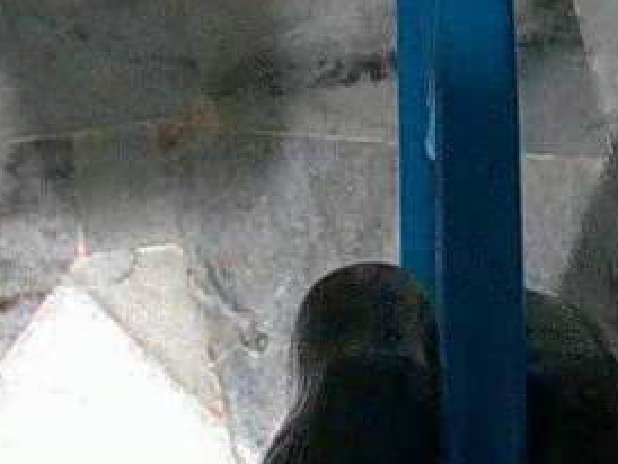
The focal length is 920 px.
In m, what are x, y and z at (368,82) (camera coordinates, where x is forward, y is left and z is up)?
(0.641, -0.043, 0.103)

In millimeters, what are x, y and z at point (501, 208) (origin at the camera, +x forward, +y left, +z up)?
(73, -16, 2)

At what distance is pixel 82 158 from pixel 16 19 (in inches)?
4.41

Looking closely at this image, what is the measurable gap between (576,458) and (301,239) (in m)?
0.587

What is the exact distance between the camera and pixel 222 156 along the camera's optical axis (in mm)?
659

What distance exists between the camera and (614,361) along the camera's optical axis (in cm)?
7.1

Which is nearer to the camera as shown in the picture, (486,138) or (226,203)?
(486,138)

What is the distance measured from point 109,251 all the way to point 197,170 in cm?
8.7

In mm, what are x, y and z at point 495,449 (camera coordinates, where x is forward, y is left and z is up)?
(65, -13, -16)

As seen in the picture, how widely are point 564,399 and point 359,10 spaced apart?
1.965 ft

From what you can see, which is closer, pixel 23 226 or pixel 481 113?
pixel 481 113

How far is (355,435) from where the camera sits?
6.5 cm

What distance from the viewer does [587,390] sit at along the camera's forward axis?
0.067 m

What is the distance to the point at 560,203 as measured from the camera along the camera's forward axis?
2.028 ft

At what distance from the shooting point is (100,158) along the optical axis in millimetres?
675

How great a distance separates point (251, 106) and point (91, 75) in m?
0.119

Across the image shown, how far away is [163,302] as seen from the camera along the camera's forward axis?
66.7 cm

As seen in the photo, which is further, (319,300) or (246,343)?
(246,343)

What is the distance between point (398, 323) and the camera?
0.077 m

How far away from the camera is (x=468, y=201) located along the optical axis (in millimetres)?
73

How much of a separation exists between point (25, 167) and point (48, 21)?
0.107m
